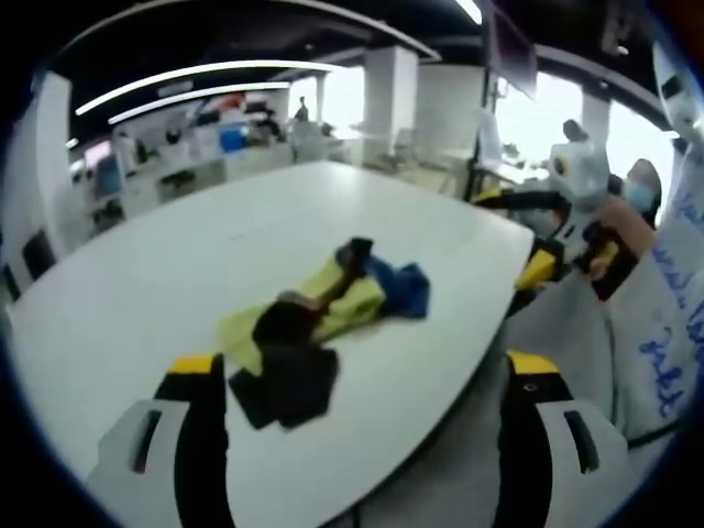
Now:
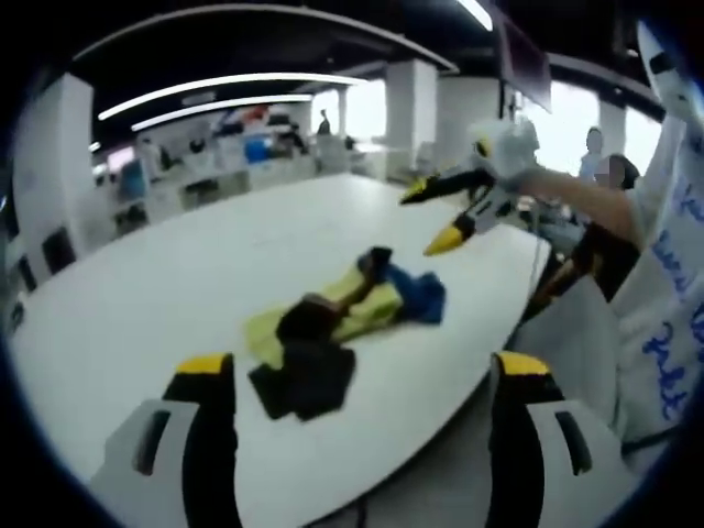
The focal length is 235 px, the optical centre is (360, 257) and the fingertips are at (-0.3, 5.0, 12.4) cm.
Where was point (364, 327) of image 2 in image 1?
[346, 324]
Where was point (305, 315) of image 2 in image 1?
[281, 316]
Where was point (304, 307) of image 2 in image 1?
[280, 307]
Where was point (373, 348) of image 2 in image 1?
[356, 346]
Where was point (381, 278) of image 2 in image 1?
[362, 271]
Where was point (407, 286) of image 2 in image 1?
[389, 279]
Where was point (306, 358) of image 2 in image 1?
[285, 362]
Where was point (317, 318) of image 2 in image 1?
[294, 320]
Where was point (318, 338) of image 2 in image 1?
[297, 340]
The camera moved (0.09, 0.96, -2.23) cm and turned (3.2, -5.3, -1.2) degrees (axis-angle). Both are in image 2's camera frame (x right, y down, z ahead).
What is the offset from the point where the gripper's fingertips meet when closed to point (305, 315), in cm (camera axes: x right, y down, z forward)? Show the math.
Same point in image 1: (281, 316)
Lens distortion: too large to triangulate
Estimated depth ≈ 29.3 cm
Right of the camera ≈ -7.2 cm
Down from the camera ≈ 7.5 cm
From the fingertips = (right, down, depth) - fingertips = (-7.2, 7.5, 29.3) - (-0.3, 5.0, 12.4) = (-6.9, 2.5, 16.9) cm
Between the fingers? no
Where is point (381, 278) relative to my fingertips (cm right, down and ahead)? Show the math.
Same point in image 1: (362, 271)
Lens distortion: small
With the camera's turn undone = (362, 271) rotated by (-3.2, 5.3, 1.2) degrees = (383, 285)
Shift in y = 285 - 278 = 7 px, too small to triangulate
Estimated depth ≈ 37.6 cm
Right of the camera = (x - centre x) · depth / focal length = (381 - 360) · 37.6 / 235 = 3.4 cm
Down from the camera = (y - centre y) · depth / focal length = (278 - 257) · 37.6 / 235 = 3.4 cm
From the fingertips = (right, down, depth) - fingertips = (3.4, 3.4, 37.6) - (-0.3, 5.0, 12.4) = (3.7, -1.6, 25.2) cm
Between the fingers? no
